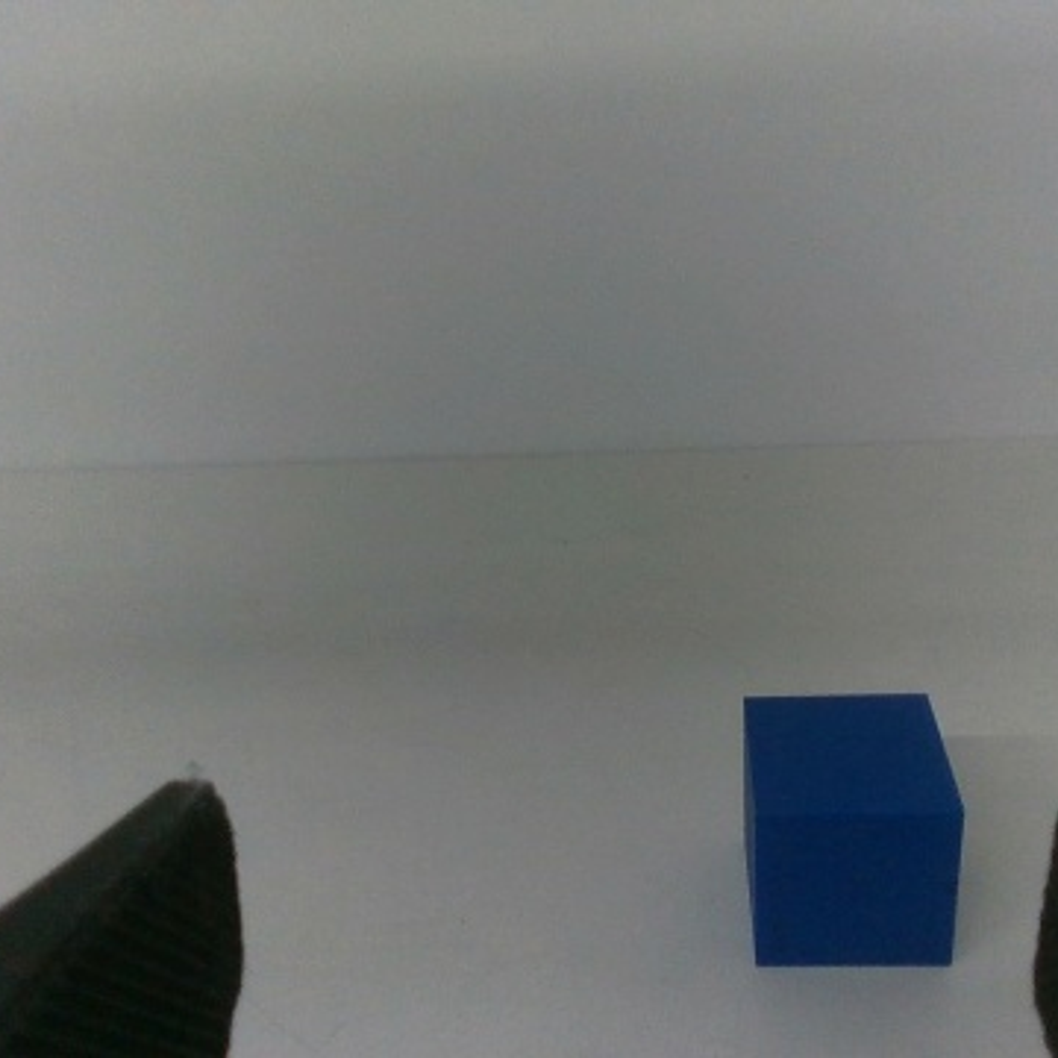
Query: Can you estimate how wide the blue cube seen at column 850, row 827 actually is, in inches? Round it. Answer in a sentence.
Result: The real-world width of the blue cube seen at column 850, row 827 is close to 2 inches.
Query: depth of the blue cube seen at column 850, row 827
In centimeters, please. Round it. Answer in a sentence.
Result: In camera coordinates, the blue cube seen at column 850, row 827 has a depth of 32 centimeters.
